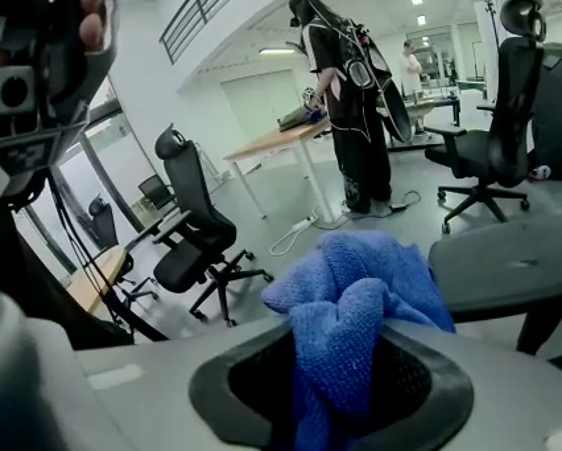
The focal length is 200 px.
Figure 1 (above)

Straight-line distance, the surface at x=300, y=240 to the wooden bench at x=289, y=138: 0.81 m.
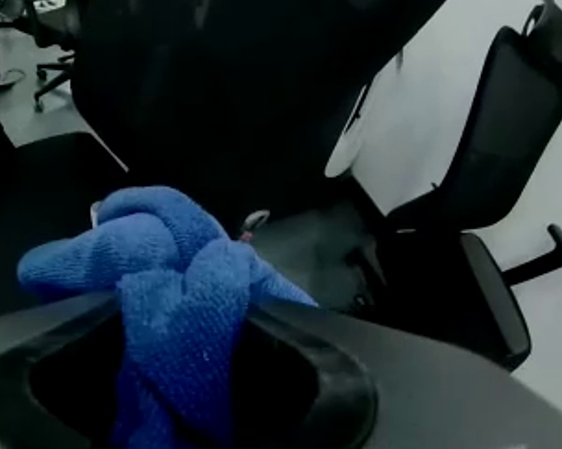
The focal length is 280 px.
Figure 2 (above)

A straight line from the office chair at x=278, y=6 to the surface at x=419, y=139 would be 1.14 m long.
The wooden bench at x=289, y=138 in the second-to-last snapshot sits 1.31 m from the camera.
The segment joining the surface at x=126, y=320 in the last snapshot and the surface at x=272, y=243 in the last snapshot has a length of 1.14 m.
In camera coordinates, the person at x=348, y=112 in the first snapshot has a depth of 1.10 m.
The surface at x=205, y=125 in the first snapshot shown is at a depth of 4.55 m.
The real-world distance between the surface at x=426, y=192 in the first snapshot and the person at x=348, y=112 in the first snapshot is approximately 0.95 m.
